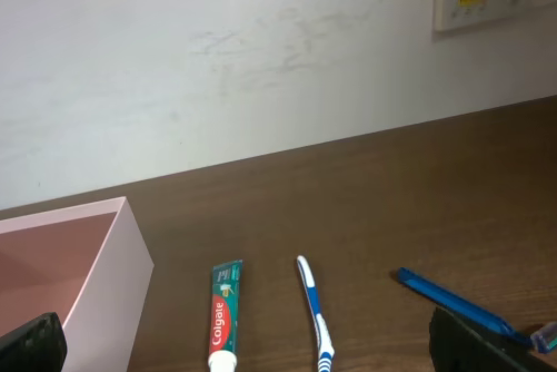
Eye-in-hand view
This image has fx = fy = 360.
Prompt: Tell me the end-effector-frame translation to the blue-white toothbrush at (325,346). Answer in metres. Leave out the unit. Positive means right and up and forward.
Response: [0.064, -0.136, 0.123]

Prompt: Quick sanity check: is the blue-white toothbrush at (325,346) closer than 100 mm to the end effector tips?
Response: no

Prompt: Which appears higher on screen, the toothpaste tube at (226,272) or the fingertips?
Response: the toothpaste tube at (226,272)

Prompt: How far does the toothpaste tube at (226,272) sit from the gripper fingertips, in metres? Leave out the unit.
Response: 0.267

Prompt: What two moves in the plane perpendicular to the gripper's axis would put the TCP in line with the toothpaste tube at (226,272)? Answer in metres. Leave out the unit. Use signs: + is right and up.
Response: [-0.012, -0.144]

